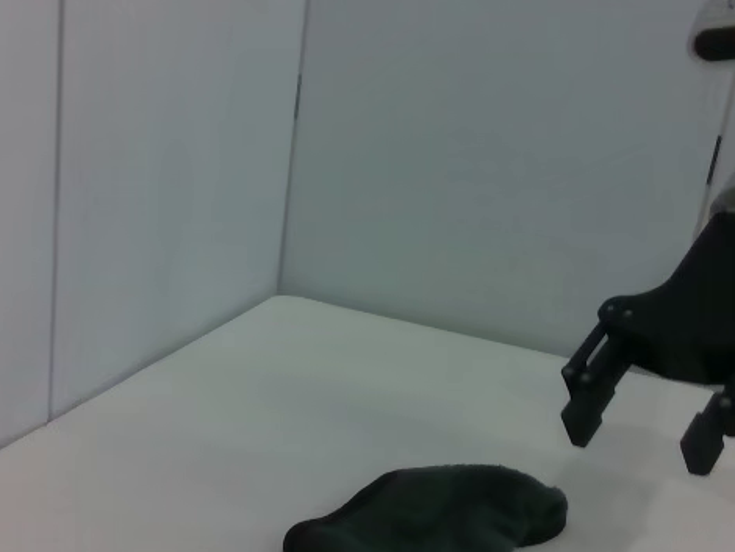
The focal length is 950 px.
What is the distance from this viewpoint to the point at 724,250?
1.592ft

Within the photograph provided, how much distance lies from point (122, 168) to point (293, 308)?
0.322m

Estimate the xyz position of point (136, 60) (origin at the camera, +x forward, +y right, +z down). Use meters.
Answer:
(0.668, -0.161, -0.151)

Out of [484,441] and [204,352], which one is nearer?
[484,441]

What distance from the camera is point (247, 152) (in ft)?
2.855

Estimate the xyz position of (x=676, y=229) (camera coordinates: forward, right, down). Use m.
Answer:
(0.882, 0.280, -0.042)

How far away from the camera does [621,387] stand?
2.851 feet

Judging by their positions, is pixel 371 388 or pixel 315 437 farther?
pixel 371 388

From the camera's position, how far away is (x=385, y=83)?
93.2 cm

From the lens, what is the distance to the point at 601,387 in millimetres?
481

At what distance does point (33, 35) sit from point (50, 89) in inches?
1.47

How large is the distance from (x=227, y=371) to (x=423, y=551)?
0.321 metres

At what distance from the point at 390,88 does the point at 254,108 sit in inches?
5.72

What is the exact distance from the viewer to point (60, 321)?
64.4 cm

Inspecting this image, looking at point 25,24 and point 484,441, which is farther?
point 484,441

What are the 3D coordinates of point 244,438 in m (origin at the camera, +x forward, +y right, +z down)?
(0.670, -0.087, 0.116)

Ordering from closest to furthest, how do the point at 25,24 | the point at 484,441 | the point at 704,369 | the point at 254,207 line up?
the point at 704,369 < the point at 25,24 < the point at 484,441 < the point at 254,207

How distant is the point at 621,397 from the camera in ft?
2.767

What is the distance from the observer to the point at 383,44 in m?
0.925

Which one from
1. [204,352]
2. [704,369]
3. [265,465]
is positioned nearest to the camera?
[704,369]

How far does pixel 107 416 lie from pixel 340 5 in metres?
0.470

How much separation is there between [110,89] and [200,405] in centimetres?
23.9

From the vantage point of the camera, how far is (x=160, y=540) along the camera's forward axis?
537 millimetres
